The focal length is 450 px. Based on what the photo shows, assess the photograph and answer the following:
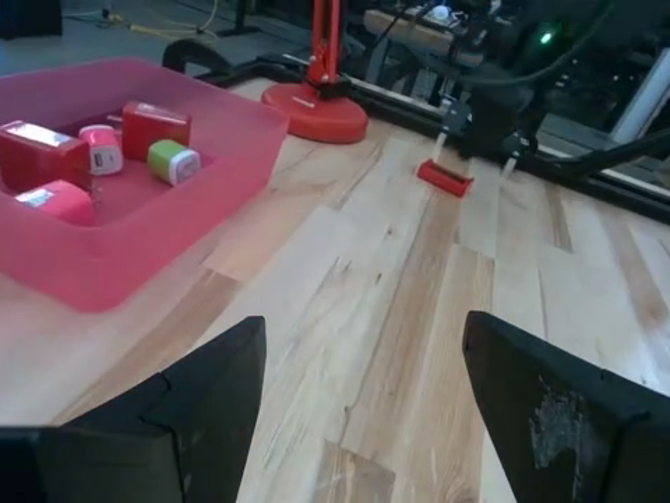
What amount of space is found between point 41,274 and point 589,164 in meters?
0.699

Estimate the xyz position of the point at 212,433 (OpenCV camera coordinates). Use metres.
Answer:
(-0.019, 0.028, 0.070)

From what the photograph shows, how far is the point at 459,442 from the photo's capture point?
0.262 m

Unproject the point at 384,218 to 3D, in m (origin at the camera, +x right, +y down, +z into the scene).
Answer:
(0.050, -0.033, 0.457)

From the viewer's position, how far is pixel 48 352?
239 millimetres

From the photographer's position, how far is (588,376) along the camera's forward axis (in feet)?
0.235

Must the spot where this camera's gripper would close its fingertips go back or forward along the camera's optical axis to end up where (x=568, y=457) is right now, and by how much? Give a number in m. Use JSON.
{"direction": "back", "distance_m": 0.042}

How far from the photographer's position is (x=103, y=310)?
0.882 ft

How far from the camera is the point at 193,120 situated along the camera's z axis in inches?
17.97

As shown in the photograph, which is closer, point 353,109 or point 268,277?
point 268,277

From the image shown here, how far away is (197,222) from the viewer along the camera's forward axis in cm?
33.2

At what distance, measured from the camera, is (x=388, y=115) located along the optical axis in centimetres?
72.2

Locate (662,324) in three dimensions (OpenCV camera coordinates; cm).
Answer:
(31.1, 7.0, 42.9)

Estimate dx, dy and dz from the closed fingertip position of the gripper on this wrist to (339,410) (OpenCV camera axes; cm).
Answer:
(-0.6, 7.1, 14.9)

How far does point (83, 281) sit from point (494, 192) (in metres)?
0.499

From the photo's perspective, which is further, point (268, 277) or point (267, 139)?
point (267, 139)

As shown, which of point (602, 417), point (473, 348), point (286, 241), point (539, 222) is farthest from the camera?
point (539, 222)

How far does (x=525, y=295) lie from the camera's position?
1.335 ft

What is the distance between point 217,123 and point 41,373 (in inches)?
11.60

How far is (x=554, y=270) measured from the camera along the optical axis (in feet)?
1.513

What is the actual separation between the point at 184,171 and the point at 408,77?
2971 mm

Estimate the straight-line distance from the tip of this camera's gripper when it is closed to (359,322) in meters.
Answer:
0.215

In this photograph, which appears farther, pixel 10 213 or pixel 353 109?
pixel 353 109

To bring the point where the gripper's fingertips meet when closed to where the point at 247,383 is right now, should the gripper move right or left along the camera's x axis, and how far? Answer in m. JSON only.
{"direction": "left", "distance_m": 0.026}

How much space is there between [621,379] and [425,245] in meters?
0.365

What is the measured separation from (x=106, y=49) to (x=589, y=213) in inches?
151.42

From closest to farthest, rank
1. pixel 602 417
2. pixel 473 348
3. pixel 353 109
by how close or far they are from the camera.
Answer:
pixel 602 417
pixel 473 348
pixel 353 109
